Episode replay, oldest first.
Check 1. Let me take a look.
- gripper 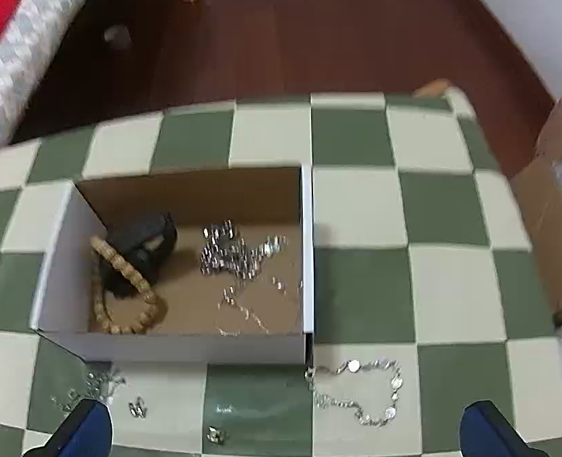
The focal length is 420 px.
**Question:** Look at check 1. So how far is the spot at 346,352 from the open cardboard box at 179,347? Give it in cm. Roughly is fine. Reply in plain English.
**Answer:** The actual distance between the spot at 346,352 and the open cardboard box at 179,347 is close to 12 cm.

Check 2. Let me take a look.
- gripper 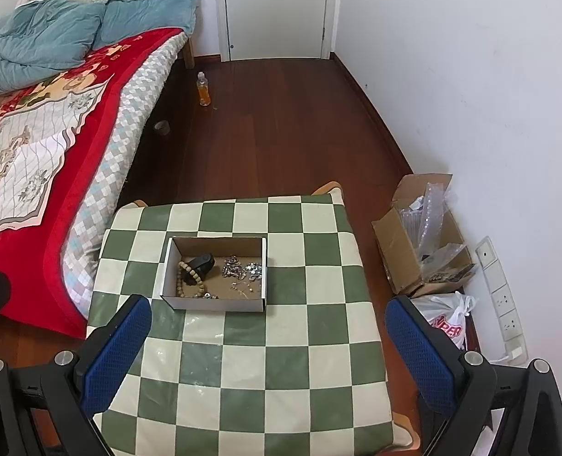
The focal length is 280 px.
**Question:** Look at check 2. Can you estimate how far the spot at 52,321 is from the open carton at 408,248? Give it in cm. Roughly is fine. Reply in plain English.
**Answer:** As the crow flies, the open carton at 408,248 to the spot at 52,321 is 114 cm.

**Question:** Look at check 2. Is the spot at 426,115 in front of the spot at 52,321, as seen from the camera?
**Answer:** No.

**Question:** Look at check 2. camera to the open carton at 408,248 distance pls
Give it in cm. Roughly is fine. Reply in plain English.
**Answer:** The distance between the lens and the open carton at 408,248 is 88 cm.

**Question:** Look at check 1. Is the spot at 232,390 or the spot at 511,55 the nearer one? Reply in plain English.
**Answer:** Of the spot at 232,390 and the spot at 511,55, the one in front from the camera's view is the spot at 232,390.

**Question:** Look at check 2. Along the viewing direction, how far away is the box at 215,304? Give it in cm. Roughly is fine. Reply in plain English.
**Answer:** In camera coordinates, the box at 215,304 has a depth of 47 cm.

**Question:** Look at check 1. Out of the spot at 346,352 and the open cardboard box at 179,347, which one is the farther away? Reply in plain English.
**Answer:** Given the spot at 346,352 and the open cardboard box at 179,347, the farther one from the lens is the spot at 346,352.

